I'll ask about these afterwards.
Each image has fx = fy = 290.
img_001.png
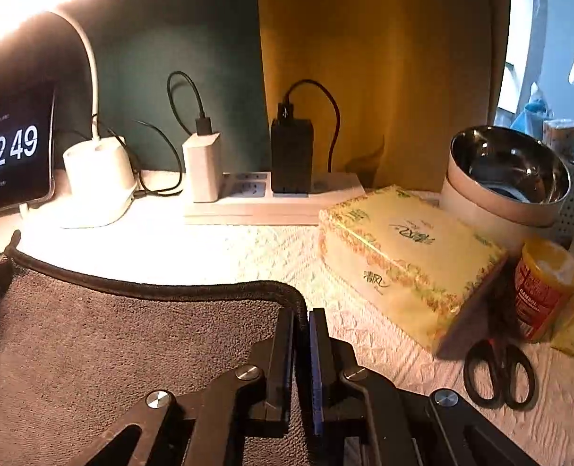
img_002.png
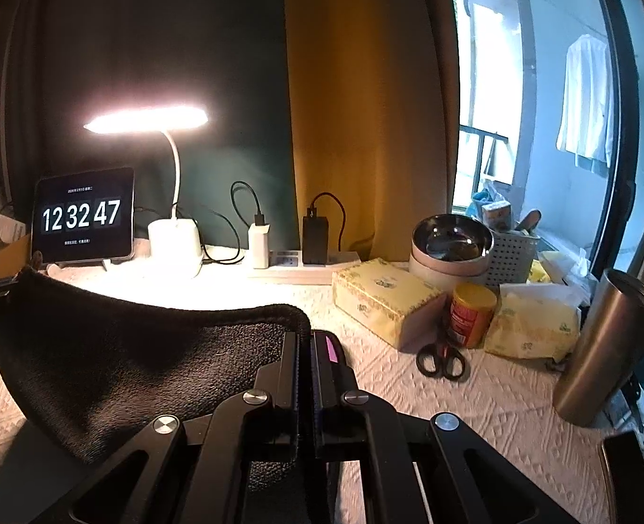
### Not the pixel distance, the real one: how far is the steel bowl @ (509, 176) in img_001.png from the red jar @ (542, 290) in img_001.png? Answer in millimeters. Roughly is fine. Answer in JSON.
{"result_mm": 115}

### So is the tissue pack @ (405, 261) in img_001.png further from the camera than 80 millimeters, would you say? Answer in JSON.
{"result": true}

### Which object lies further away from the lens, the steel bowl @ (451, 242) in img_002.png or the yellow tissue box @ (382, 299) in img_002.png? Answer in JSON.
{"result": "steel bowl"}

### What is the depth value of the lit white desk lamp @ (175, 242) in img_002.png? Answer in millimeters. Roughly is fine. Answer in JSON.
{"result_mm": 439}

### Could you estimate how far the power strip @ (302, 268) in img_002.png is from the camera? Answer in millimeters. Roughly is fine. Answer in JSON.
{"result_mm": 440}

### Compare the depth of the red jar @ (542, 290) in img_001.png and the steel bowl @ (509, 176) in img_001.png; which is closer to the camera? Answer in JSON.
{"result": "red jar"}

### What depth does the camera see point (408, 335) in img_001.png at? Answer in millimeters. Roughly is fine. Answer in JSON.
{"result_mm": 175}

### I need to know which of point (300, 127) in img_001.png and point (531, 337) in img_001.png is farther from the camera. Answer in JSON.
{"result": "point (300, 127) in img_001.png"}

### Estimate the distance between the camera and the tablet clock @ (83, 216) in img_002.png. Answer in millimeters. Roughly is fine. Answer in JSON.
{"result_mm": 412}

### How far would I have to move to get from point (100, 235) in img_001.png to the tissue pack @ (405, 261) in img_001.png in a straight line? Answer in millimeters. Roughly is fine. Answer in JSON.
{"result_mm": 286}

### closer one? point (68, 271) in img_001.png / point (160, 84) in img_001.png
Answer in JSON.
{"result": "point (68, 271) in img_001.png"}

